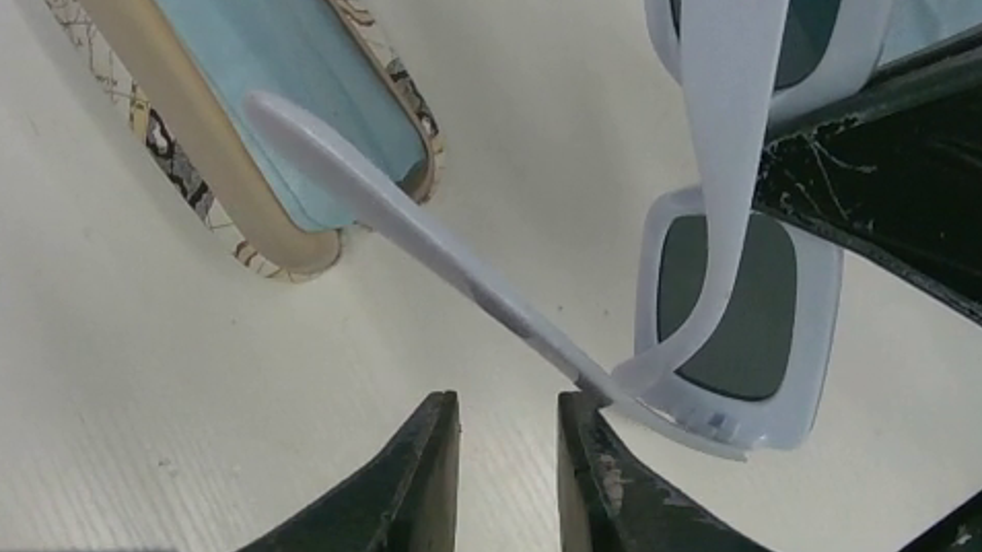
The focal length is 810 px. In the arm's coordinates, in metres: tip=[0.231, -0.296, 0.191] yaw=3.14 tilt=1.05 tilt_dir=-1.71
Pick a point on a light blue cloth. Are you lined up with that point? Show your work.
Light blue cloth: at (246, 9)
Where the gripper would land if lowered straight down: (404, 419)
Offset right in the image ≈ -0.065 m
Offset up in the image ≈ 0.154 m
Image right, in the arm's axes = (cos(yaw), sin(yaw)) = (cos(3.14), sin(3.14)) = (-1.000, 0.002)
Image up, in the arm's axes = (-sin(yaw), cos(yaw)) = (-0.002, -1.000)
Move = offset right * image right + offset up * image up = -0.065 * (-1.000, 0.002) + 0.154 * (-0.002, -1.000) = (0.065, -0.154) m
Goal = tip + move = (0.231, -0.296) + (0.065, -0.154) = (0.296, -0.450) m
Length of the move = sqrt(0.065^2 + (-0.154)^2) = 0.167 m
Lined up (within 0.02 m)? 0.167 >= 0.02, so no
